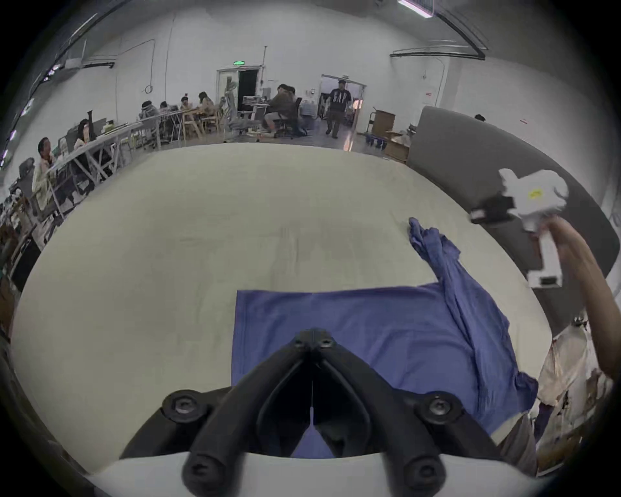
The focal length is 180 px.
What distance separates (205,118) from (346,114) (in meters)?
4.99

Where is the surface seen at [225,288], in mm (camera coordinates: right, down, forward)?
(-137, 63, 271)

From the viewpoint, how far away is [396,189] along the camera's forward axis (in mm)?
720

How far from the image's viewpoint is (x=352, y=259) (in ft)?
1.19

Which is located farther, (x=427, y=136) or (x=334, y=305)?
(x=427, y=136)

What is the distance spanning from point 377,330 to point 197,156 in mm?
1055

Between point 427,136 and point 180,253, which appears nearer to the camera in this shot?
point 180,253

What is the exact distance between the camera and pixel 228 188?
51.4 cm

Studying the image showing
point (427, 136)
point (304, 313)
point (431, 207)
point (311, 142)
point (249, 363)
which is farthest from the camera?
point (311, 142)

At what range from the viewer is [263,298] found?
0.27 metres

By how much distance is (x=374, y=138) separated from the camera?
4610mm

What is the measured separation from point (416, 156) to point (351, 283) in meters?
1.28

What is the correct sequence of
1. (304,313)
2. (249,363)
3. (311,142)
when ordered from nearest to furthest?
(249,363)
(304,313)
(311,142)

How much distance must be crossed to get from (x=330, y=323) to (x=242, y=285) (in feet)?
0.49

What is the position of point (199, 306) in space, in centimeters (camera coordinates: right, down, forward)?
(-16.8, 8.7, 23.8)

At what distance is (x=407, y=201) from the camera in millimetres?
642

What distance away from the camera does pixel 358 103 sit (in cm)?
541.4

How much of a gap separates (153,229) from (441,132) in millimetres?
1478

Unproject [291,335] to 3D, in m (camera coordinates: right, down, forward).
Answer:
(-0.026, 0.118, 0.234)

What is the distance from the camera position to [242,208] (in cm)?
44.2

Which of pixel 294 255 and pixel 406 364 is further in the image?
pixel 294 255

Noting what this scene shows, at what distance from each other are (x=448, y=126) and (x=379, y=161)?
0.54 meters

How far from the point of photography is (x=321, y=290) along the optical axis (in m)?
0.30
